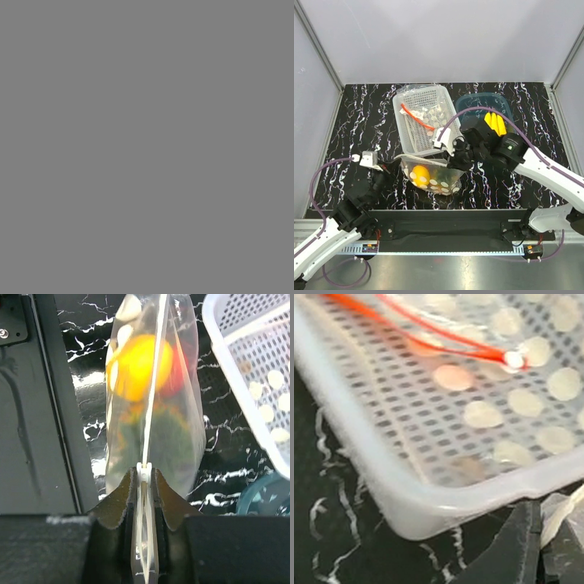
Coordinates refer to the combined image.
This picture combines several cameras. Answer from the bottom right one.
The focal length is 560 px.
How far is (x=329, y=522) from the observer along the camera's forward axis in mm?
349

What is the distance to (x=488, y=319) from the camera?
0.496 m

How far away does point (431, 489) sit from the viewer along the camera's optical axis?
252 millimetres

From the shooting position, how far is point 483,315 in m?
0.499

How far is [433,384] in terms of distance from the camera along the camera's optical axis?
1.422 ft

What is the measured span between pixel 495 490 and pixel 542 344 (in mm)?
246

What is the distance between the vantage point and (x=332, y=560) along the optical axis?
0.335 meters

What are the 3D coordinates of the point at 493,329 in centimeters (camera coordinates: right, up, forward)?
(4.8, 9.5, 49.0)

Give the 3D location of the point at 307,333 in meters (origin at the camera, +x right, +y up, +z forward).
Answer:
(-0.062, 0.051, 0.294)

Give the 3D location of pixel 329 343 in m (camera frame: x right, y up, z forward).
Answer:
(-0.078, 0.069, 0.436)

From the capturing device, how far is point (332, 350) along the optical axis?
1.415 ft

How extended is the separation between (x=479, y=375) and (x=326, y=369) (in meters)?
0.190

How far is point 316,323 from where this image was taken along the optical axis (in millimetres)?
446

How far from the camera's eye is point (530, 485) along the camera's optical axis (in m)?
0.267
